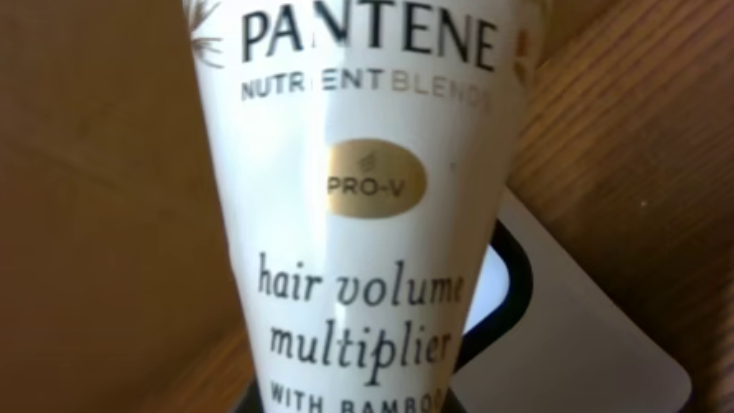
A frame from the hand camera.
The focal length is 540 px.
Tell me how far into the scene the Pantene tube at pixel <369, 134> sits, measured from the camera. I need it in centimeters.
around 5.5 centimeters

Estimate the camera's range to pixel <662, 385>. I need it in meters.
around 0.155 meters

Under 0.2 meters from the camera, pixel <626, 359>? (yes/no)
yes

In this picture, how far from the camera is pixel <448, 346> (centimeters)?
around 6.2 centimeters

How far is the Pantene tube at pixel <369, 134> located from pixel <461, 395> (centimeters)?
around 11.1 centimeters

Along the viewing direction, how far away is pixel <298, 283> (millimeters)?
around 58 millimeters

